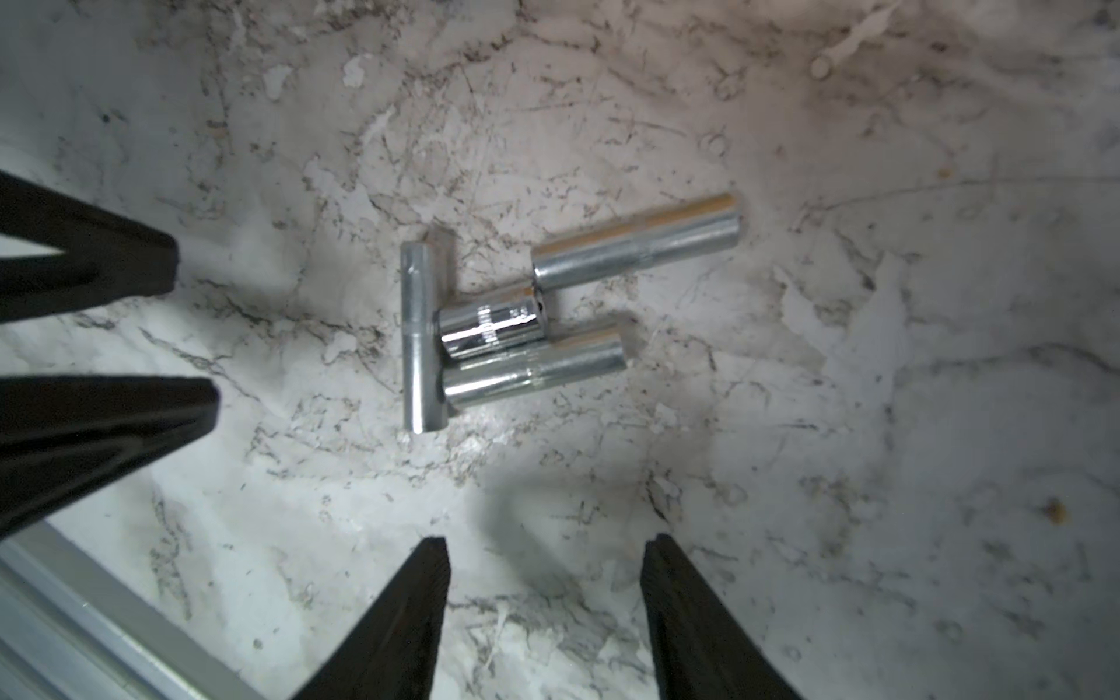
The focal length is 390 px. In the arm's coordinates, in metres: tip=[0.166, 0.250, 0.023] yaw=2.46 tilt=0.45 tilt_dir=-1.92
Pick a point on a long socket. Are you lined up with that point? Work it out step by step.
Long socket: at (697, 229)
Where the gripper would land: (558, 531)
Offset right in the image ~ 0.033 m
Offset up in the image ~ 0.075 m
Image right, in the arm's axes = (cos(yaw), sin(yaw)) = (cos(2.46), sin(2.46)) = (-0.777, 0.630)
Image up, in the arm's axes = (-sin(yaw), cos(yaw)) = (-0.630, -0.777)
Move = offset right * image right + offset up * image up = 0.033 * (-0.777, 0.630) + 0.075 * (-0.630, -0.777) = (-0.073, -0.037) m
Target = tip + move = (0.166, 0.250) + (-0.073, -0.037) = (0.093, 0.213) m
Distance to move = sqrt((-0.073)**2 + (-0.037)**2) = 0.082 m
Lined up (within 0.02 m)? 0.082 >= 0.02, so no
